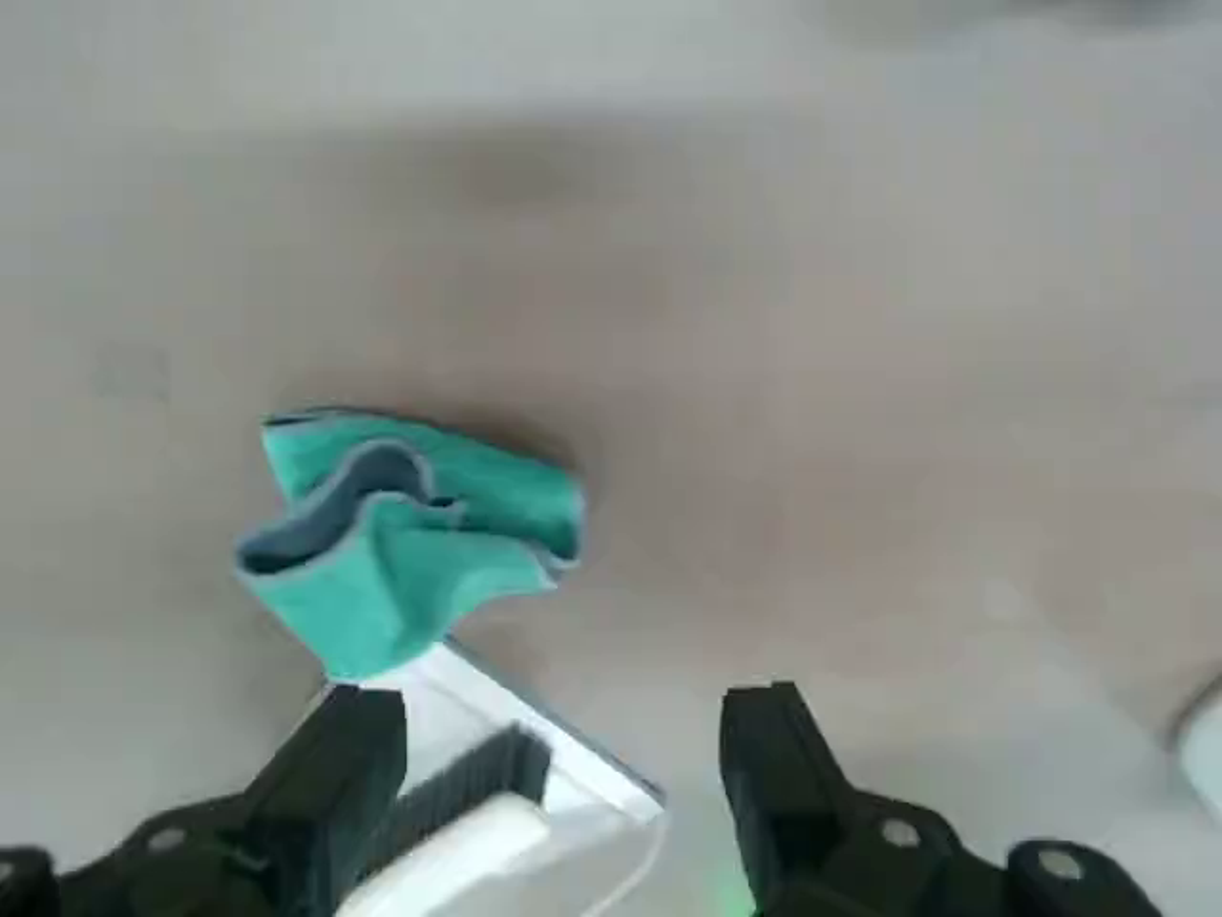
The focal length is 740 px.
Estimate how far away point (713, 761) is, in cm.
44.7
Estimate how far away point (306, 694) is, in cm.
38.8
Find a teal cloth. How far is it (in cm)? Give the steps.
Location: (413, 524)
Endpoints: (265, 526), (549, 588)
Apparent size = sqrt((549 - 265)^2 + (588 - 526)^2) = 291 px
Real size: about 11.6 cm
Depth = focal length * real size / apparent size = 740 * 11.6 / 291 = 29.5 cm
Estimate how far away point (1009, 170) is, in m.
0.289
